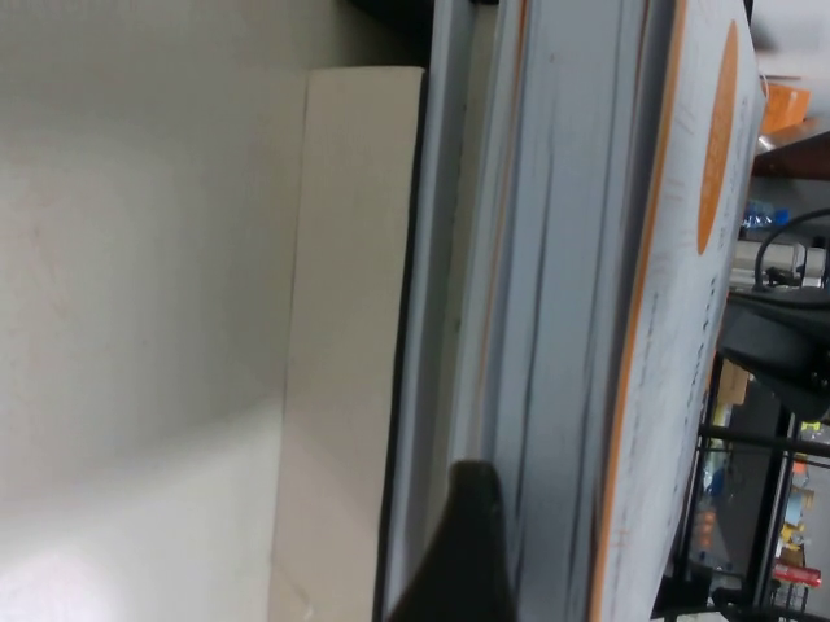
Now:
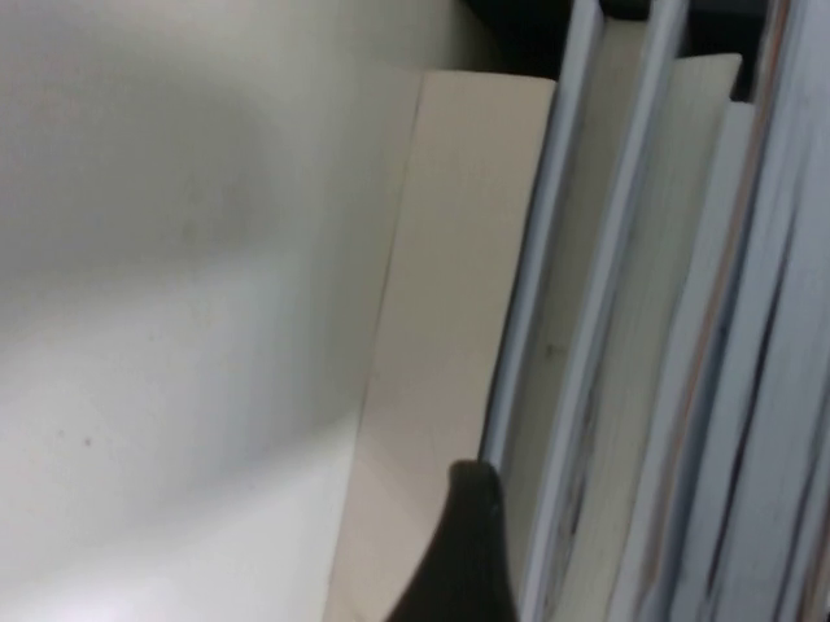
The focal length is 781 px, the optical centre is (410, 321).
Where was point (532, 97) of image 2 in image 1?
[404, 83]
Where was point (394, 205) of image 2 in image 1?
[296, 198]
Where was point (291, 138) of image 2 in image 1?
[163, 140]
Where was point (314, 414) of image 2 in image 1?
[227, 400]
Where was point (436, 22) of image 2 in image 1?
[319, 22]
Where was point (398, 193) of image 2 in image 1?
[299, 187]
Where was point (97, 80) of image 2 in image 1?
out of view
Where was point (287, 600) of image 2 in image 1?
[221, 579]
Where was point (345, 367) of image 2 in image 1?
[258, 355]
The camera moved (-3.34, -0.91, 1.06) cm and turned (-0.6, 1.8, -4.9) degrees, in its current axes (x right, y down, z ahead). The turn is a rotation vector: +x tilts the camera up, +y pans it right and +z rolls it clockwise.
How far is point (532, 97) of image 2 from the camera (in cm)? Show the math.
Same point in image 1: (404, 83)
Lens distortion: small
Corrected for the turn = (404, 83) rotated by (0.6, -1.8, 4.9) degrees = (400, 73)
Shift in x = 400 - 532 = -132 px
Pixels from centre = 400 - 410 = -10 px
Depth = (focal length * move right - pixels from centre * move ahead) / shift = (781 * (-3.34) - (-10) * 1.06) / (-132) = (-2608.54 - (-10.6)) / (-132) = -2597.94 / (-132) = 19.7 cm
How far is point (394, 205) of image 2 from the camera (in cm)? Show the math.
Same point in image 1: (296, 198)
Lens distortion: small
Corrected for the turn = (296, 198) rotated by (0.6, -1.8, 4.9) degrees = (282, 179)
Shift in x = 282 - 394 = -112 px
Pixels from centre = 282 - 410 = -128 px
Depth = (focal length * move right - pixels from centre * move ahead) / shift = (781 * (-3.34) - (-128) * 1.06) / (-112) = (-2608.54 - (-135.68)) / (-112) = -2472.86 / (-112) = 22.1 cm
